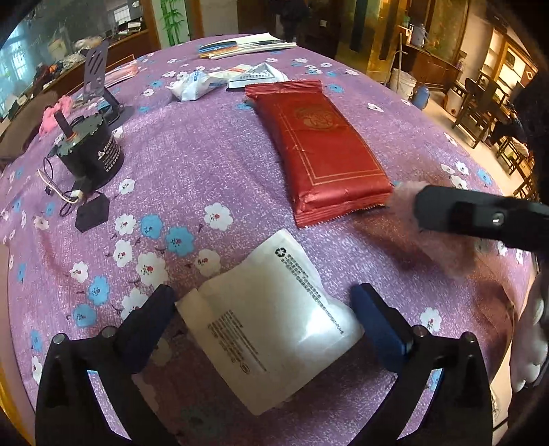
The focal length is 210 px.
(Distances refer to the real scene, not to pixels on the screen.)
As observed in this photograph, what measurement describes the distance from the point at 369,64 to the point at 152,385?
2.222 m

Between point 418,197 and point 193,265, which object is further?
point 193,265

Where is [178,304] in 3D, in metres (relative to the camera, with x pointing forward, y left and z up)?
(0.106, 0.048, -0.044)

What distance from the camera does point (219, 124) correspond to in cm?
18.9

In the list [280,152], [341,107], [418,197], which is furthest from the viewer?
[341,107]

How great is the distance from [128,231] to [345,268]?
147 millimetres

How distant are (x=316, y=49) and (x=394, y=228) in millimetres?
2940

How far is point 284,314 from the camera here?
0.342ft

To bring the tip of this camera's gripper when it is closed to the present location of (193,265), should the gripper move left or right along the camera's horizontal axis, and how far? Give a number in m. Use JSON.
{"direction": "left", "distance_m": 0.042}

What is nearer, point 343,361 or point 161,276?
point 343,361

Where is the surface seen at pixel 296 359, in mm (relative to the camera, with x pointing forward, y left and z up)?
(92, -16, -68)

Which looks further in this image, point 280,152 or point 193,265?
point 280,152

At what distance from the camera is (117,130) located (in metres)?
0.198

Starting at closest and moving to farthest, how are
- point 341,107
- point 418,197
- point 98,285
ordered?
point 418,197 < point 98,285 < point 341,107

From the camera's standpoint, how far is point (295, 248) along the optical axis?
0.122 m

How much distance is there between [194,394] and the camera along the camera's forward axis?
0.082m

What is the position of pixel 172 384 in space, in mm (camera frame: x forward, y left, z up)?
(84, 50, -86)

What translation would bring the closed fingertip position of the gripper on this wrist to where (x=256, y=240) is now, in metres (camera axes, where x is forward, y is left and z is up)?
(-0.004, 0.005, 0.026)

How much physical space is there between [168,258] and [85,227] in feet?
0.300

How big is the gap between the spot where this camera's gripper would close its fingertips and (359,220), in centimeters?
7.4

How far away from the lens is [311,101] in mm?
172

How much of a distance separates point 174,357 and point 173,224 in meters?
0.085

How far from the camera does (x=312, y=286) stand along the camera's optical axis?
0.362 ft

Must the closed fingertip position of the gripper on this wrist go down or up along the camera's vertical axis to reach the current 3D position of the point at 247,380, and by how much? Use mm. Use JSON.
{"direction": "down", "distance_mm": 44}

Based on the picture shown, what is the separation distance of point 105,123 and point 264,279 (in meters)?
0.187

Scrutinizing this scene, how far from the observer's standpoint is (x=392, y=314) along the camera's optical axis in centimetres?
7.3

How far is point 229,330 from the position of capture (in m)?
0.100
